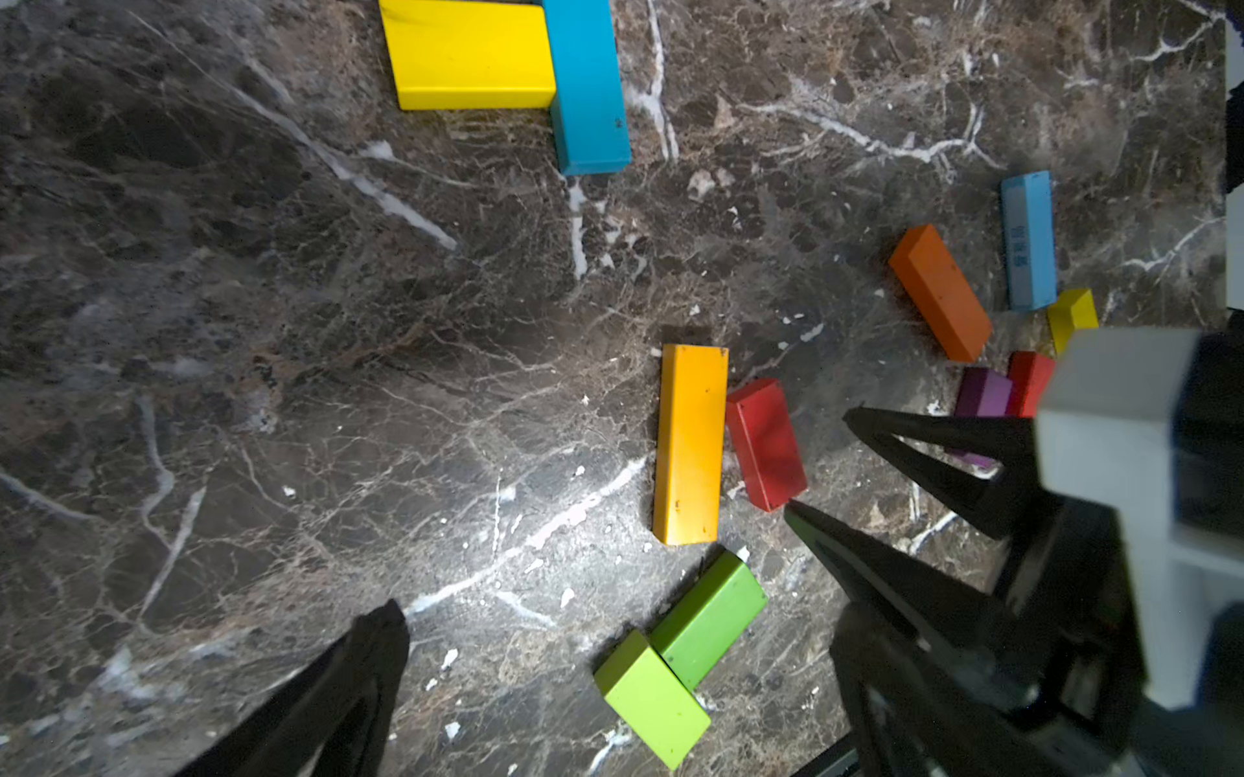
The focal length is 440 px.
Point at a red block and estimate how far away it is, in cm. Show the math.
Position in the image: (758, 416)
Edges: (737, 453), (794, 437)
Size in the image = √((794 - 737)² + (453 - 437)²) = 59 px
Actual size ≈ 3.2 cm
Distance from the camera = focal length × actual size / size in the image = 440 × 3.2 / 59 = 23.9 cm
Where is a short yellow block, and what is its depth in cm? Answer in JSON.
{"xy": [1073, 314], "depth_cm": 32.3}
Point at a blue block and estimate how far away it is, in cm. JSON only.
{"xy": [589, 109], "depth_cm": 18.1}
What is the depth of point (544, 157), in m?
0.191
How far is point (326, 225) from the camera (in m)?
0.163
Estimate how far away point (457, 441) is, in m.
0.185
